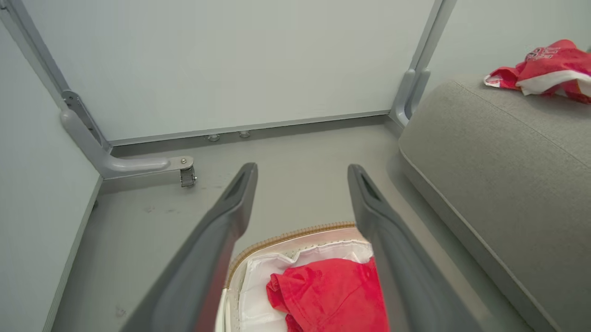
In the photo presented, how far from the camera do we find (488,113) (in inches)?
16.40

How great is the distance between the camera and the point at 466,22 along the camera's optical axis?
2.264 feet

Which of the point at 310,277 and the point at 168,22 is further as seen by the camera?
the point at 168,22

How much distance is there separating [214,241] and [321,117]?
2.426 feet

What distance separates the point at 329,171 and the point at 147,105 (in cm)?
54.3

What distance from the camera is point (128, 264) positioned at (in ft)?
1.51

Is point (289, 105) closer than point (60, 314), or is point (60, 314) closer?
point (60, 314)

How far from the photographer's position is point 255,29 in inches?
21.04

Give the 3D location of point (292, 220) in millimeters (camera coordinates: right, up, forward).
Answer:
(-12, -162, 569)

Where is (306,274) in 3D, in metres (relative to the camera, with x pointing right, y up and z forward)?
(0.016, -0.197, 0.371)

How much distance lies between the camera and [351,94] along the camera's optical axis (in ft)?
2.47

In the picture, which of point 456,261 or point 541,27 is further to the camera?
point 541,27

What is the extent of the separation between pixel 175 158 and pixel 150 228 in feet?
0.60

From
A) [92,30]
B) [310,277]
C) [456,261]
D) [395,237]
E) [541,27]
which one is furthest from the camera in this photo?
[541,27]

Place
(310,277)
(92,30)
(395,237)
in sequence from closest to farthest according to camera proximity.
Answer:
(395,237)
(310,277)
(92,30)

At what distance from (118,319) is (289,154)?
56.5 cm

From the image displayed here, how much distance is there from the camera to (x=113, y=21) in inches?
17.31

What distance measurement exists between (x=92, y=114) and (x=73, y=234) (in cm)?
31.0

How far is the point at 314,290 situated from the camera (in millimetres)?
350

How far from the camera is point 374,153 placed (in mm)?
780

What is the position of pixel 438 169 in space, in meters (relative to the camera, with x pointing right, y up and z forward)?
(0.325, -0.030, 0.510)

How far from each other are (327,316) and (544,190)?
391 mm

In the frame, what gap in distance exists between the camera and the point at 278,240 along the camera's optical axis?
0.38m
